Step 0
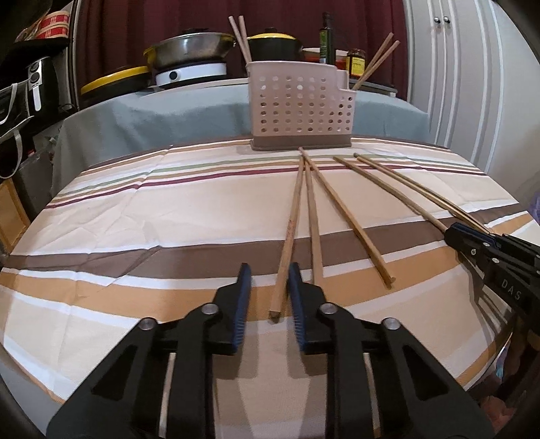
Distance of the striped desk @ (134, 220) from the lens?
approximately 7.2 inches
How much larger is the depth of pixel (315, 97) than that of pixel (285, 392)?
approximately 8.4 inches
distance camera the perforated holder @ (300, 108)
approximately 11.6 inches
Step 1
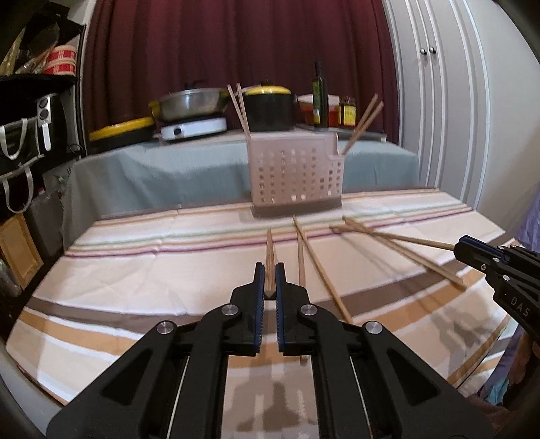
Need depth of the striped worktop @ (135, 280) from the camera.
approximately 9.3 inches
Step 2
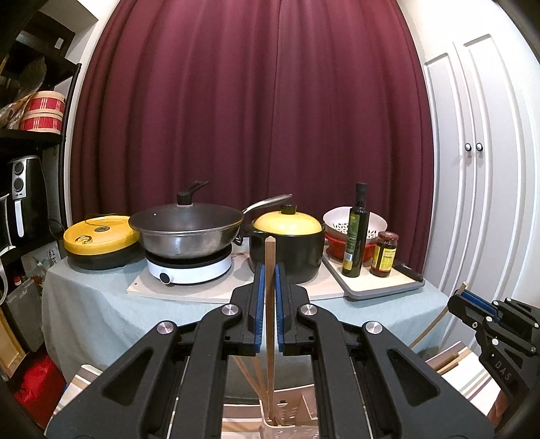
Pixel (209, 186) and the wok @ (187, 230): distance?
approximately 18.6 inches
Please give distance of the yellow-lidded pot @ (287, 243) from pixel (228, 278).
approximately 7.7 inches
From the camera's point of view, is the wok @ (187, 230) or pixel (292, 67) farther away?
pixel (292, 67)
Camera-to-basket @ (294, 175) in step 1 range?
approximately 14.5 inches
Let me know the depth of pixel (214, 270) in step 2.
approximately 20.0 inches
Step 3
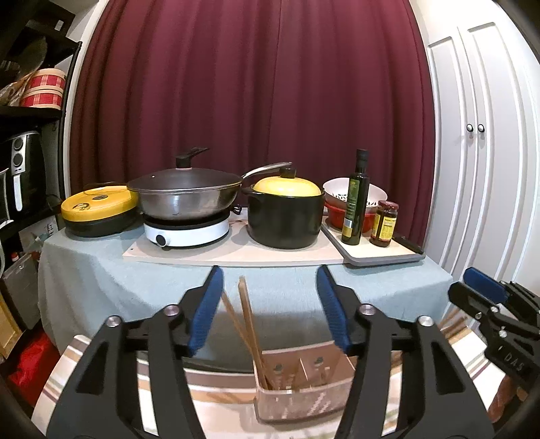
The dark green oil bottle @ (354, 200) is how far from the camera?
approximately 20.8 inches
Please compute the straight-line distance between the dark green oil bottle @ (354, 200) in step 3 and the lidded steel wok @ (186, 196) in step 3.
approximately 16.7 inches
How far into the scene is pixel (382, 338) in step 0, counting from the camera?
approximately 2.4 inches
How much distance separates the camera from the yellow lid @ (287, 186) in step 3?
approximately 20.4 inches
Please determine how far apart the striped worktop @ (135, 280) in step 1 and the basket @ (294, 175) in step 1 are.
approximately 12.3 inches
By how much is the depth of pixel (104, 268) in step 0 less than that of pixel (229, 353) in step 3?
9.6 inches
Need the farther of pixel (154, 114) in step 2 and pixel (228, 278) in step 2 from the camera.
pixel (154, 114) in step 2
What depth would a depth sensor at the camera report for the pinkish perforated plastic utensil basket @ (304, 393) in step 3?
approximately 6.5 inches
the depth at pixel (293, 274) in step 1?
approximately 9.8 inches
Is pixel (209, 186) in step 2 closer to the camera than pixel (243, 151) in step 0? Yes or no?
no
